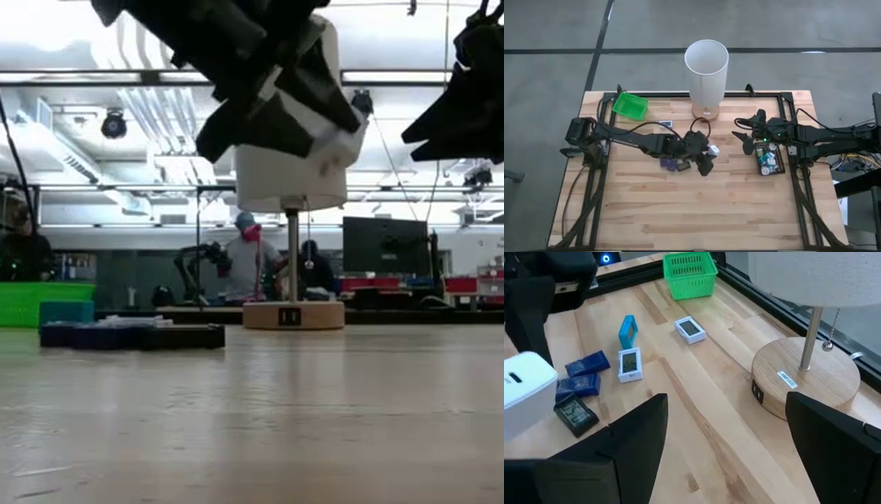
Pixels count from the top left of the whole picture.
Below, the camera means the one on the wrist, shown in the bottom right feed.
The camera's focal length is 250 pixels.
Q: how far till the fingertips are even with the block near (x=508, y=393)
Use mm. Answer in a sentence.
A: The along-axis distance from the fingertips to the block near (x=508, y=393) works out to 30 mm.
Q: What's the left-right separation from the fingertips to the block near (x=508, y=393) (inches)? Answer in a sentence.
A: The sideways correction needed to align the end effector with the block near (x=508, y=393) is 4.8 in left.
